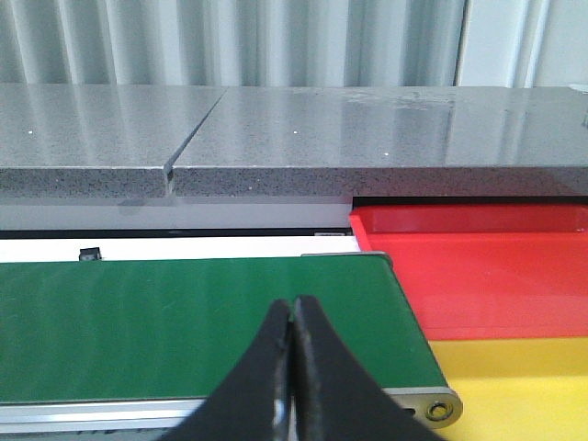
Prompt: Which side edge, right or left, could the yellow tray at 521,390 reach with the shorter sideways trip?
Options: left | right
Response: right

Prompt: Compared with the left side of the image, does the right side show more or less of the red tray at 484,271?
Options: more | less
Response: more

